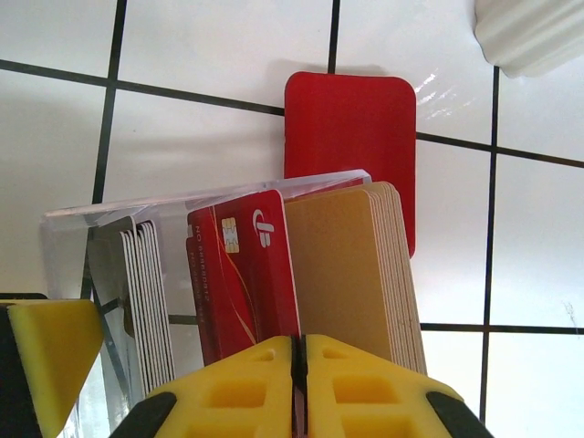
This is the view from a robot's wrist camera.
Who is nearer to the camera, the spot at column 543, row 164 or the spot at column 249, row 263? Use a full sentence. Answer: Of the spot at column 543, row 164 and the spot at column 249, row 263, the camera is closer to the spot at column 249, row 263.
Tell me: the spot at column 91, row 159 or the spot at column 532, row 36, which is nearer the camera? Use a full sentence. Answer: Of the spot at column 532, row 36 and the spot at column 91, row 159, the one nearer the lens is the spot at column 91, row 159.
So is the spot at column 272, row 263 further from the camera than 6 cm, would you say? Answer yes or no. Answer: yes
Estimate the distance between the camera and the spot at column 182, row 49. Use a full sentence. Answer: The spot at column 182, row 49 appears at a camera distance of 16.4 cm.
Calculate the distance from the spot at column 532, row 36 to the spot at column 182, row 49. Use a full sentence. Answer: The vector from the spot at column 532, row 36 to the spot at column 182, row 49 has a length of 17.2 cm.
